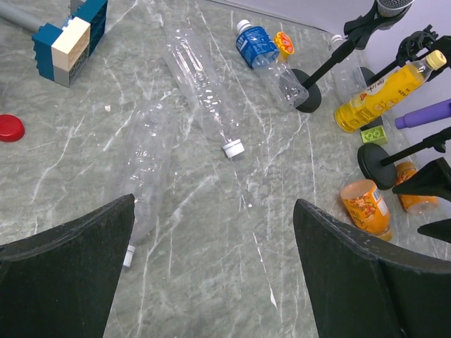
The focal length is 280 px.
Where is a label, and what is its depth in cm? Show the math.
Location: (254, 42)
Endpoints: (243, 56), (270, 38)
Apparent size = √((270 − 243)² + (56 − 38)²) = 32 px
Real size ≈ 6.4 cm
Distance = focal length × real size ÷ apparent size = 280 × 6.4 ÷ 32 = 56.0 cm
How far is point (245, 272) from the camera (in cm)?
39.1
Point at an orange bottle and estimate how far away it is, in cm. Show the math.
Location: (362, 198)
Endpoints: (353, 220), (385, 204)
Apparent size = √((385 − 353)² + (220 − 204)²) = 36 px
Real size ≈ 6.1 cm
Distance = focal length × real size ÷ apparent size = 280 × 6.1 ÷ 36 = 47.4 cm
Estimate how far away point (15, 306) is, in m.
0.067
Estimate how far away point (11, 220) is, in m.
0.293
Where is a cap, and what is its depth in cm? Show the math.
Location: (11, 126)
Endpoints: (12, 115), (12, 141)
Apparent size = 141 − 115 = 26 px
Real size ≈ 3.1 cm
Distance = focal length × real size ÷ apparent size = 280 × 3.1 ÷ 26 = 33.4 cm
